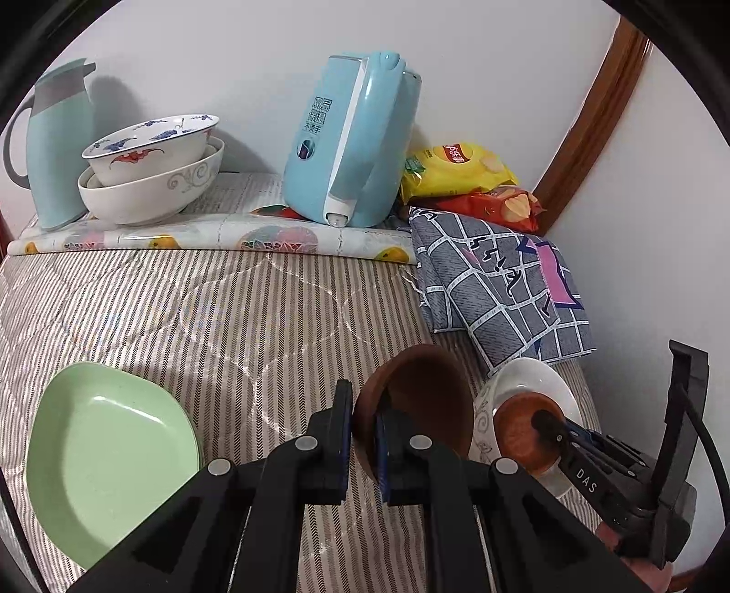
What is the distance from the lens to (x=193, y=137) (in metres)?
0.202

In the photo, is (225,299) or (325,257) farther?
(325,257)

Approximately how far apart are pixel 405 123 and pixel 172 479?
37.2 centimetres

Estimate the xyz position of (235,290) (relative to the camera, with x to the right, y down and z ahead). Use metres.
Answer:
(-0.114, -0.024, 0.237)

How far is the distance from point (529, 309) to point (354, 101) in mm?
294

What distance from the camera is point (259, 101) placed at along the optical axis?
0.285 meters

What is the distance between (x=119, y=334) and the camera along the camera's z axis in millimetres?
175

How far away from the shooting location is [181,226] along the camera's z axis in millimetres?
231

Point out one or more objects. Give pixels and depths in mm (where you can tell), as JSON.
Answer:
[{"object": "striped quilt", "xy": [219, 315], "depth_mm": 218}, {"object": "dark brown bowl", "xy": [424, 397], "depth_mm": 129}, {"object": "rolled fruit-print mat", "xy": [205, 237], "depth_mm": 238}, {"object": "blue kettle", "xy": [351, 142], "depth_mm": 189}, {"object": "white plate", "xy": [533, 379], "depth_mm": 212}, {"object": "pale blue jug", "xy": [57, 146]}]

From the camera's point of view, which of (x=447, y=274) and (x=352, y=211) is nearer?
(x=447, y=274)

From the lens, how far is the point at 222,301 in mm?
226

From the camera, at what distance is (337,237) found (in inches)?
10.81

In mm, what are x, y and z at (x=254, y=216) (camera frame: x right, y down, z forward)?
(-118, -112, 281)

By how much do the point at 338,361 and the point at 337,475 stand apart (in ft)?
0.527

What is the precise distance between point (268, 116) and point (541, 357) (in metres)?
0.488

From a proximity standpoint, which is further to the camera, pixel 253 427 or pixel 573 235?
pixel 573 235

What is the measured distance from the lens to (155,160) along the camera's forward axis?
0.602 ft

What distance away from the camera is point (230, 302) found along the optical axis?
229 mm
